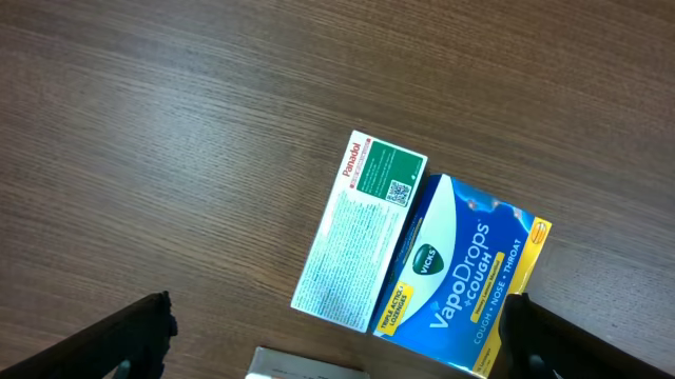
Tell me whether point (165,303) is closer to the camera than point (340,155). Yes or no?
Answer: yes
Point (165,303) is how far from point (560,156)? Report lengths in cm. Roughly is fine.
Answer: 27
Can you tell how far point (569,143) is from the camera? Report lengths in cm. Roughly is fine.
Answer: 25
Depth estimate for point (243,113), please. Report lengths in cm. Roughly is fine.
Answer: 24
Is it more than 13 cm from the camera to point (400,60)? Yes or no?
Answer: yes
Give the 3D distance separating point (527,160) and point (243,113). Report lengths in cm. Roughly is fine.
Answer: 21
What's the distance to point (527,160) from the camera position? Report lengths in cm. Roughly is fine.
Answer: 25
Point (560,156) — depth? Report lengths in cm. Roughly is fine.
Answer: 25
